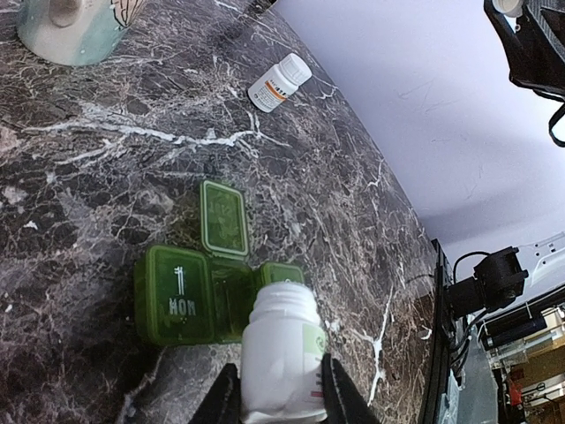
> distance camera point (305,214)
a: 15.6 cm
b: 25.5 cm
b: 25.5 cm
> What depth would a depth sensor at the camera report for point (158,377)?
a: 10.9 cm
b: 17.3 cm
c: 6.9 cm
a: 10.9 cm
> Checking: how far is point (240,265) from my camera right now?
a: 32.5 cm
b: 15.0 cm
b: 15.0 cm
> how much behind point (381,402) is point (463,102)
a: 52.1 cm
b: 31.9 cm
b: 31.9 cm
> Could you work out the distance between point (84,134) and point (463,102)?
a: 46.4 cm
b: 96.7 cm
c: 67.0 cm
c: 67.0 cm
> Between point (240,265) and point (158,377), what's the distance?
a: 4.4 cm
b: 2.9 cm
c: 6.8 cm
c: 6.8 cm
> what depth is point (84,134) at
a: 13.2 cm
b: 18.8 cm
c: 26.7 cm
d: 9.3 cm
a: 13.2 cm
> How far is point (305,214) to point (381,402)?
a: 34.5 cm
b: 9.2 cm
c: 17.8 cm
c: 17.8 cm
